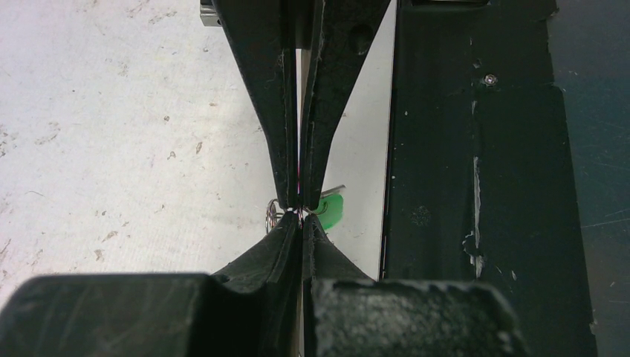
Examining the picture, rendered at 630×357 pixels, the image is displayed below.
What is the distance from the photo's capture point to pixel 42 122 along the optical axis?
0.294 m

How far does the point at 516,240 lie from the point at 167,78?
320mm

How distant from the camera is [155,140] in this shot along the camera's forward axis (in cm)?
27.7

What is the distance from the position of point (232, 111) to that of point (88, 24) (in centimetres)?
19.8

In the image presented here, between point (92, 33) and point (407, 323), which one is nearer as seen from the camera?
point (407, 323)

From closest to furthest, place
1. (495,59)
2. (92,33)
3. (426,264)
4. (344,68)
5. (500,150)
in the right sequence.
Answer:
(344,68) < (426,264) < (500,150) < (495,59) < (92,33)

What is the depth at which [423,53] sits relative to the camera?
11.14 inches

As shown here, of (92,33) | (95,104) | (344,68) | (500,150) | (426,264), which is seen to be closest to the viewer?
(344,68)

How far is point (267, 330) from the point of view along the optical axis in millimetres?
60

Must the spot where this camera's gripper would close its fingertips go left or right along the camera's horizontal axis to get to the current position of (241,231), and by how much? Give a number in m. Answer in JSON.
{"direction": "left", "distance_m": 0.050}

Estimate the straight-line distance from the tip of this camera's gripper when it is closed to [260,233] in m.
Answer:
0.102

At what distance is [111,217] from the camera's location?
257mm

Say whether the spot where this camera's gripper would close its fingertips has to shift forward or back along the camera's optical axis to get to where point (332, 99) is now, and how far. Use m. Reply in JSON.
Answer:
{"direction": "back", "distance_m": 0.037}

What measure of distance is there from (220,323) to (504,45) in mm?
327

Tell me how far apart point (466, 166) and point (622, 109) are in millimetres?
132

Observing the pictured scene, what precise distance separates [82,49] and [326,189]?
11.28 inches

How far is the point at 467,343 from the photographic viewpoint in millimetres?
29

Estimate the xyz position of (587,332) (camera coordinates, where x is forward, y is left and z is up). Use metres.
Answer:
(0.203, -0.175, -0.096)

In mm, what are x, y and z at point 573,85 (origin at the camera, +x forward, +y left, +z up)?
(260, -214, 79)

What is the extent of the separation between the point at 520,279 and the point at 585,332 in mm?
47

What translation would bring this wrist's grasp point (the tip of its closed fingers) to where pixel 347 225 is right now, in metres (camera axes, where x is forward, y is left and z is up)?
(0.090, -0.030, -0.015)

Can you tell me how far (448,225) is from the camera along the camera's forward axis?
233 mm

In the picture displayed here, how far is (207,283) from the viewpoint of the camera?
0.038 m

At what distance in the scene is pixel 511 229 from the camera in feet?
0.748

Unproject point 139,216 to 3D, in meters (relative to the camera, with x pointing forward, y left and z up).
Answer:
(0.255, 0.139, -0.027)

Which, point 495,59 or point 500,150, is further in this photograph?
point 495,59

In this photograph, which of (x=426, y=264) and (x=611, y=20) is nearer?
(x=426, y=264)
